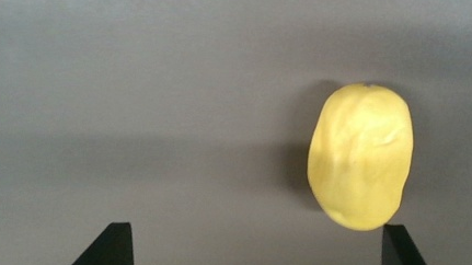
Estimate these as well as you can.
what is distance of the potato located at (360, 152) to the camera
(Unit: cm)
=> Maybe 21.7 cm.
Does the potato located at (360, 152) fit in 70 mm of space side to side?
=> Yes.
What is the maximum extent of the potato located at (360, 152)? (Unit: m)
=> 0.078 m.
